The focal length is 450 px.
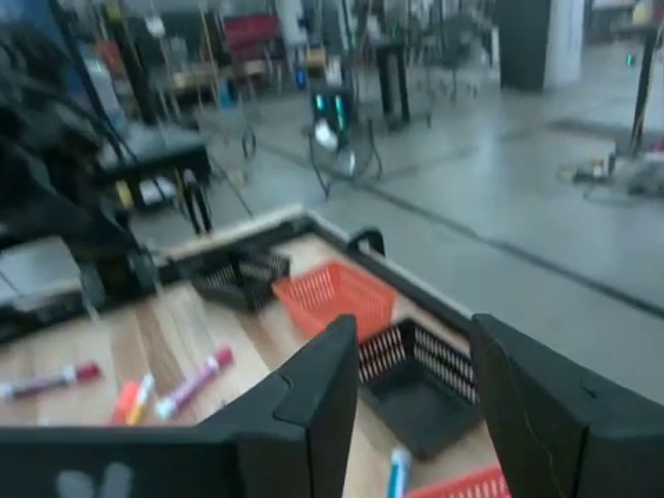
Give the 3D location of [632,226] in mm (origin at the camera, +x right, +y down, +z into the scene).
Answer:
(1743, -133, 2456)

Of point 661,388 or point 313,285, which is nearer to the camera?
point 313,285

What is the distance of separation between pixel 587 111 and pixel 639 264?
302.7 centimetres

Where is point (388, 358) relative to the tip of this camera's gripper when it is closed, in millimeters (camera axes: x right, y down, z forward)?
(48, 113, 429)

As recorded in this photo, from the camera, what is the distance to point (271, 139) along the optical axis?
5.04 m

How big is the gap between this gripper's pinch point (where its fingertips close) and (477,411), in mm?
364

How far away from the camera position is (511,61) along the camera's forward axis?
16.740ft

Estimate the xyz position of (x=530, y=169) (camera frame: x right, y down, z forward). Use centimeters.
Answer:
(158.5, -63.5, 346.9)

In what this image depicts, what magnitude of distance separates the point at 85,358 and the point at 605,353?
1.72 meters

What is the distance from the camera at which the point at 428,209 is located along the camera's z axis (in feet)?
10.15

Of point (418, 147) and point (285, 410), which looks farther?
point (418, 147)

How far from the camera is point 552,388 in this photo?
66 mm

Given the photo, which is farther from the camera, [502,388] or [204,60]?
[204,60]

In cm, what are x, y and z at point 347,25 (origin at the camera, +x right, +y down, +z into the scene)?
(16.6, -223.3, 450.2)

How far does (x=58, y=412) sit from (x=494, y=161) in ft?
12.27

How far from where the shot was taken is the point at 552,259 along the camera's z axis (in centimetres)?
228.6

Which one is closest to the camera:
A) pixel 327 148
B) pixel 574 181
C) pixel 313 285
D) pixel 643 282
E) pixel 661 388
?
pixel 313 285

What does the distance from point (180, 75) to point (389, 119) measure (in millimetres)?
2246

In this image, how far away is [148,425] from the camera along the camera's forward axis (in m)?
0.54

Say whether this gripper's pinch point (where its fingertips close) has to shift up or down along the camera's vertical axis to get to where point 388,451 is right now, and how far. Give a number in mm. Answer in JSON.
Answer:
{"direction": "down", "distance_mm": 183}

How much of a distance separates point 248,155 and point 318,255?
433.8 centimetres

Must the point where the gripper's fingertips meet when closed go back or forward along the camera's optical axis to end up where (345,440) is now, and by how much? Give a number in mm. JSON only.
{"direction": "back", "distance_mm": 21}

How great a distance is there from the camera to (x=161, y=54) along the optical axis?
4749mm

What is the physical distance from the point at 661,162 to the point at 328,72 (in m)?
3.12

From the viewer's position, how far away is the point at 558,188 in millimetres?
3070

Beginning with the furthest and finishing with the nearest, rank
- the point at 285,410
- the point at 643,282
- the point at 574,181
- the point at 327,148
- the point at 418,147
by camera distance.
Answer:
the point at 418,147, the point at 327,148, the point at 574,181, the point at 643,282, the point at 285,410

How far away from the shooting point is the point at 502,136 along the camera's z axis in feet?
14.28
